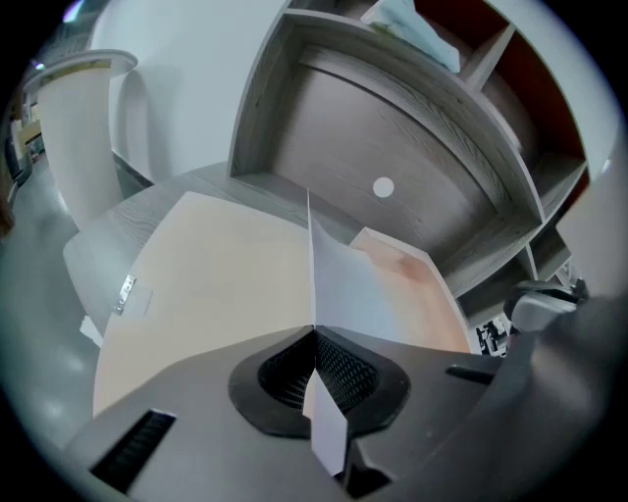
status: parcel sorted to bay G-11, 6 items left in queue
Input: How much more remote from the camera is the point at (391, 275) than the point located at (217, 276)? I need it in millimeters. Format: JSON
Output: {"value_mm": 155}
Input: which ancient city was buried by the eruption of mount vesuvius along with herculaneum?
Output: it was pompeii, buried in 79 ad.
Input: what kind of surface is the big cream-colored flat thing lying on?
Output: a grey wood-grain desk
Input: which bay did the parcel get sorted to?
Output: bay G-11
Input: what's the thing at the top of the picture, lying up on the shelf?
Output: it's a pale, crumpled piece of something that looks like cloth.
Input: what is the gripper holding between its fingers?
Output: a thin white sheet
